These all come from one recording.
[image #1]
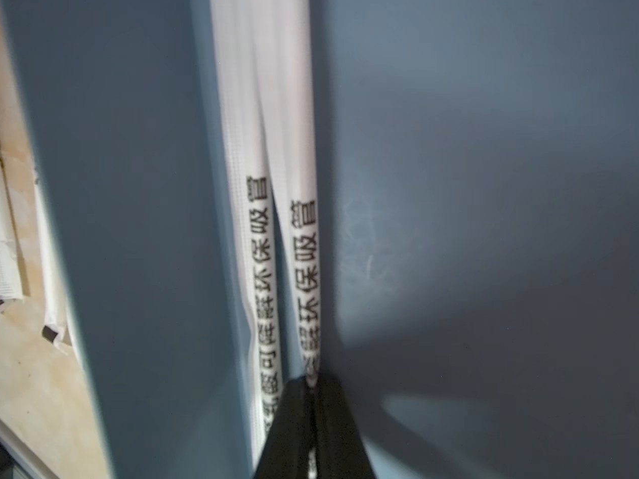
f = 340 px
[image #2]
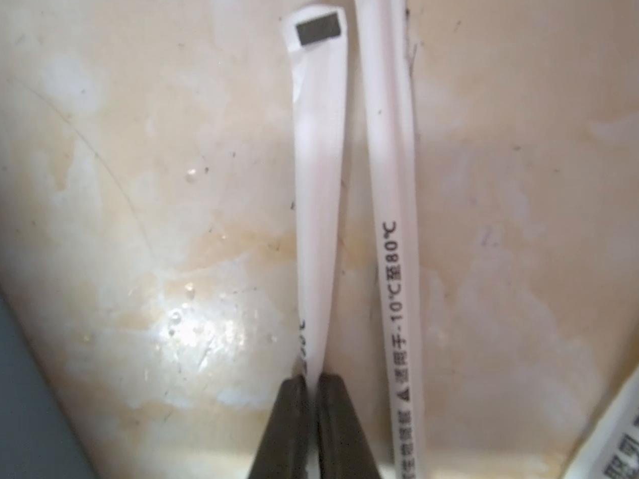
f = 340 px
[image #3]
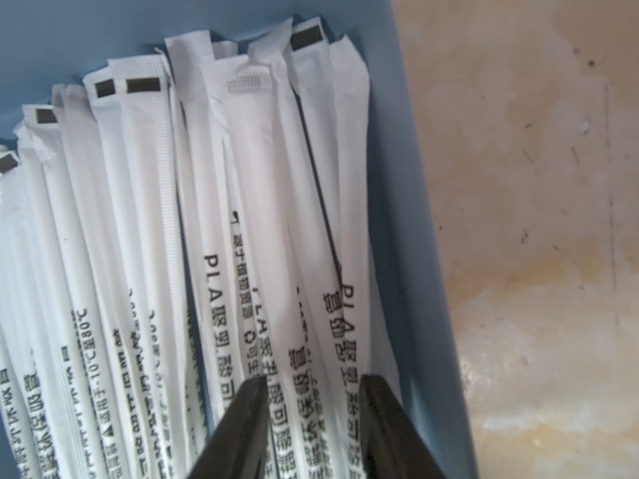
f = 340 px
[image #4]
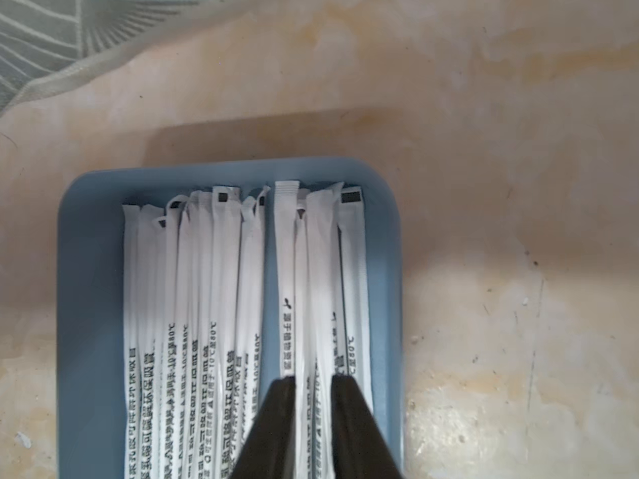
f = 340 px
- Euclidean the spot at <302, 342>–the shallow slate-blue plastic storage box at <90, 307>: 135 mm
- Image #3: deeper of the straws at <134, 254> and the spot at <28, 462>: the spot at <28, 462>
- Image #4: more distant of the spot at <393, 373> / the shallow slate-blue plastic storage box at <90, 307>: the shallow slate-blue plastic storage box at <90, 307>
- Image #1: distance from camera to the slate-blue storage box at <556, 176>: 61 mm
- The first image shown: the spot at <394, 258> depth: 82 mm
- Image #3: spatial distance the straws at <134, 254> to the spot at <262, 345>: 55 mm
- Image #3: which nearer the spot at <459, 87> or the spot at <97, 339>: the spot at <459, 87>
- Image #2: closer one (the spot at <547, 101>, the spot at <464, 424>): the spot at <547, 101>
